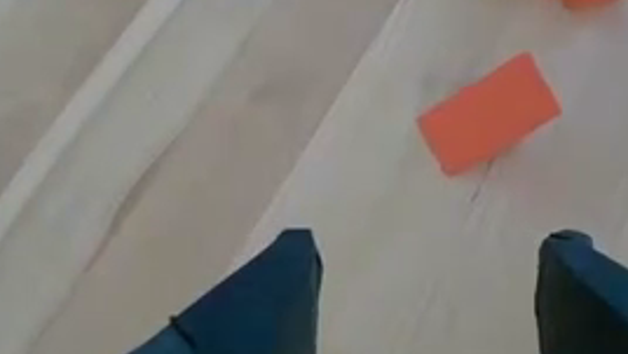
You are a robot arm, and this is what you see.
Am I right that the point at [289, 322] is closer to the camera than the point at [378, 155], or not? Reply YES or NO.

YES

Determine the additional camera distance of the point at [62, 289] over the point at [254, 268]. Answer in millimeters. Roughly is fine. Number only.

212

How far away does the point at [38, 85] sit from the point where this was shot, in millimeters? Roughly is fine. Number only.

323

Estimate the real-world distance between the point at [38, 85] and the point at [62, 289]. Answer in millimeters. Roughly is fine. Number only.

86

Tell me the distance between the point at [512, 158] and the point at [378, 155]. Answer in millimeters. Roughly is fine. Number only.

61

Distance from camera to the point at [512, 158]: does it exceed 200 mm? Reply YES or NO.

YES

How far is the point at [146, 233] from where the picture was taken, in millimeters? Roughly is fine. Number only.

313

